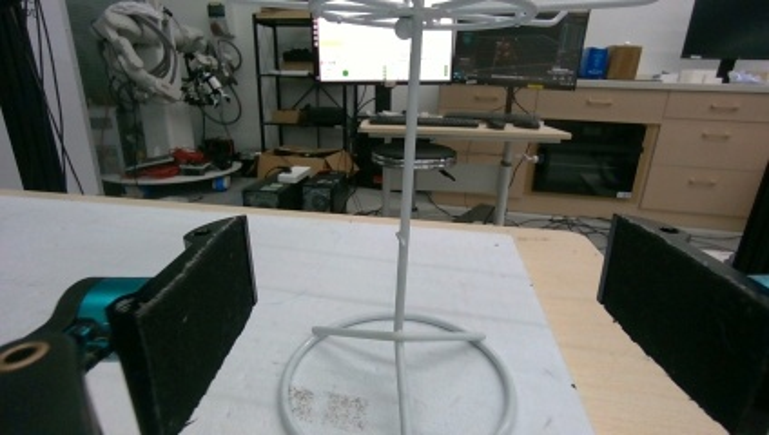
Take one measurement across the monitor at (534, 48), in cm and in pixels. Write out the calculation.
Physical size: about 52.8 cm
Opposite edges: (455, 45), (580, 51)
Apparent size = sqrt((580 - 455)^2 + (51 - 45)^2) = 125 px
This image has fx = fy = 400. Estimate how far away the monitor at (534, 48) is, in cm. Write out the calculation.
Distance from the camera = focal length * physical size / apparent size = 400 * 52.8 / 125 = 169.0 cm
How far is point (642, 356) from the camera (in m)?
0.288
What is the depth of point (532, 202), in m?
2.595
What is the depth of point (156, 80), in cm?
253.0
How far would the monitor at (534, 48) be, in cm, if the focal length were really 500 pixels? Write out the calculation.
Distance from the camera = focal length * physical size / apparent size = 500 * 52.8 / 125 = 211.2 cm
